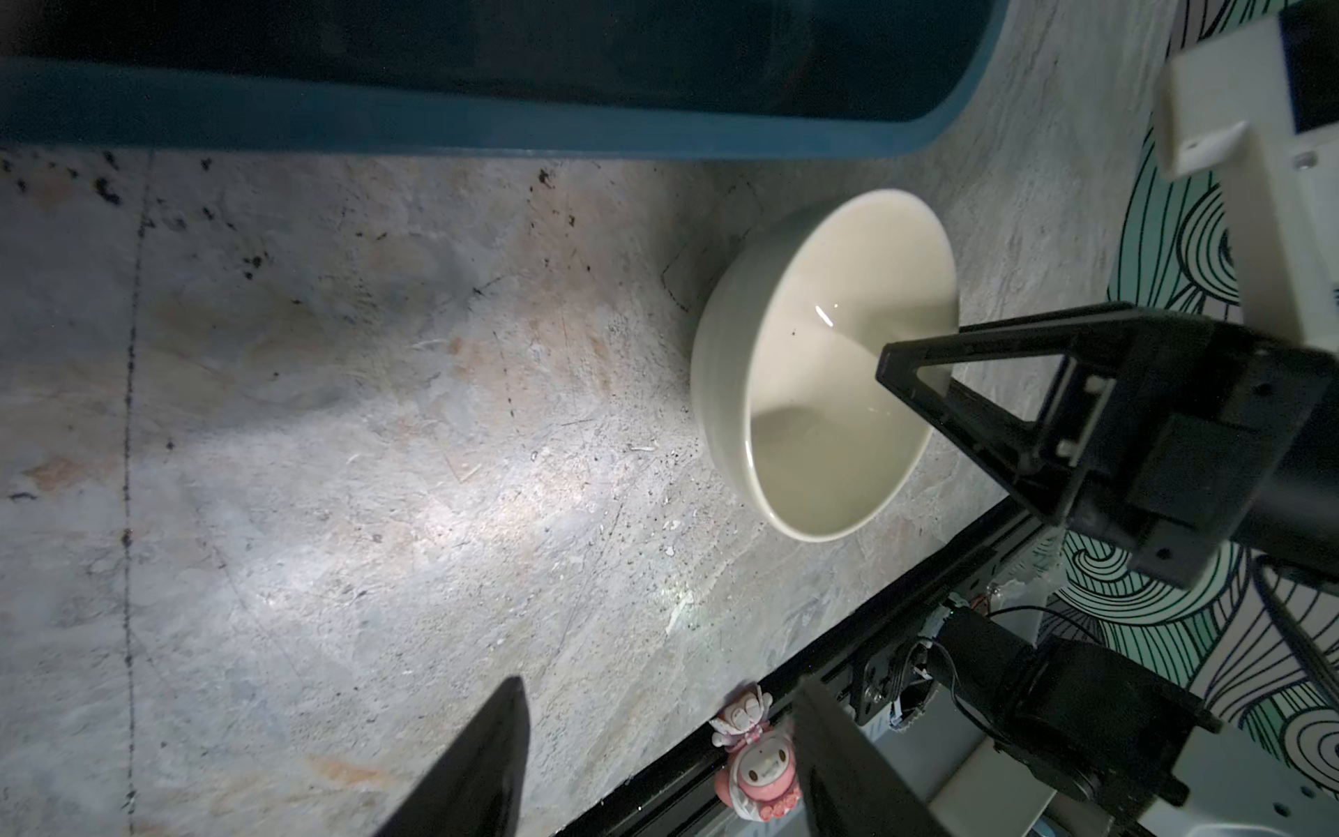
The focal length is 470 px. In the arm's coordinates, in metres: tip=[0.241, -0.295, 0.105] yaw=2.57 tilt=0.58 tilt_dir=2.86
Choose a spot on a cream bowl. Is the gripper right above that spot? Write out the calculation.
Cream bowl: pixel (844, 283)
Where the gripper would land: (512, 505)
Gap right in the picture ≈ 0.133 m
Gap up in the picture ≈ 0.072 m
Picture right, in the arm's axes = (cos(yaw), sin(yaw)) = (cos(2.57), sin(2.57)) = (-0.841, 0.541)
Picture up, in the arm's axes = (-sin(yaw), cos(yaw)) = (-0.541, -0.841)
Move = gap right * picture right + gap up * picture up = 0.133 * (-0.841, 0.541) + 0.072 * (-0.541, -0.841) = (-0.151, 0.011) m
Goal = tip + move = (0.241, -0.295) + (-0.151, 0.011) = (0.090, -0.284) m
Length of the move = sqrt((-0.151)^2 + 0.011^2) = 0.151 m
Lined up (within 0.02 m)? 0.151 >= 0.02, so no
